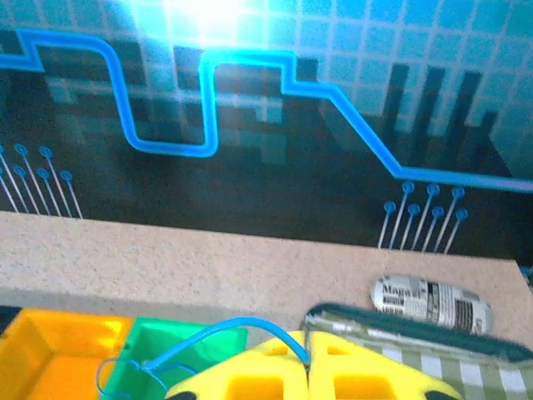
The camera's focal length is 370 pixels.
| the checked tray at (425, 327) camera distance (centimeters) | 47.9 |
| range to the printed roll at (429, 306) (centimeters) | 48.4 |
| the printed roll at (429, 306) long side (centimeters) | 16.0 |
